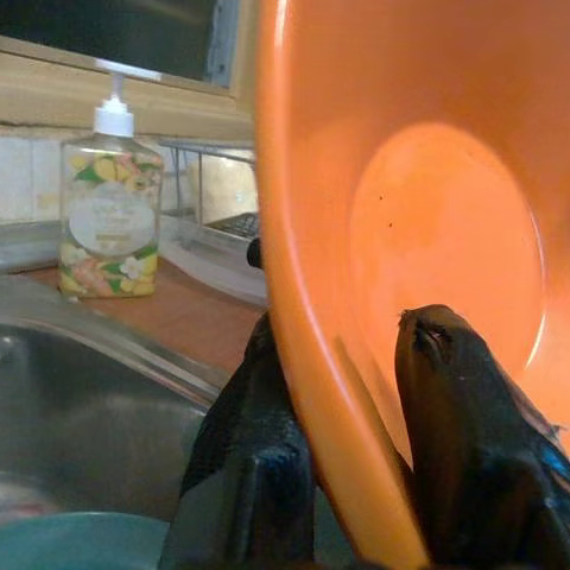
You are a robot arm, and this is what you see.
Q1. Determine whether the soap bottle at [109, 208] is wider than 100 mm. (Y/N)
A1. N

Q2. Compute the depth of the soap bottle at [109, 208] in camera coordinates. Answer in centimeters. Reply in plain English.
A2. The soap bottle at [109, 208] is at a depth of 37.1 cm.

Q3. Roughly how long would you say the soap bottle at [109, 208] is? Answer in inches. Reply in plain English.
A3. The span of the soap bottle at [109, 208] along its longest direction is 6.4 in.

